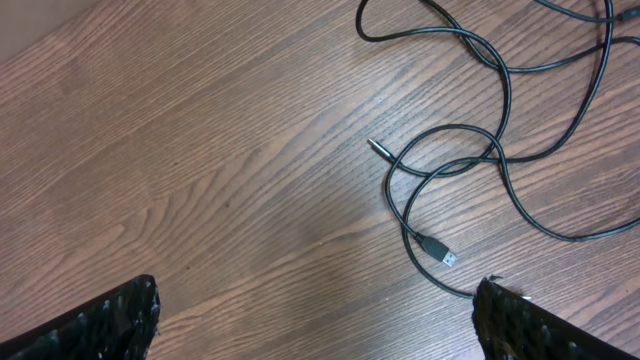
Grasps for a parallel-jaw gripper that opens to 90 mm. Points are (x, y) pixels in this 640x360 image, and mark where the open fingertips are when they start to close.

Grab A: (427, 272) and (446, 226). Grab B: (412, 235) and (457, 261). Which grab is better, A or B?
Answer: A

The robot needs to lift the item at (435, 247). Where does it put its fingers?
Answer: [[424, 264], [445, 232]]

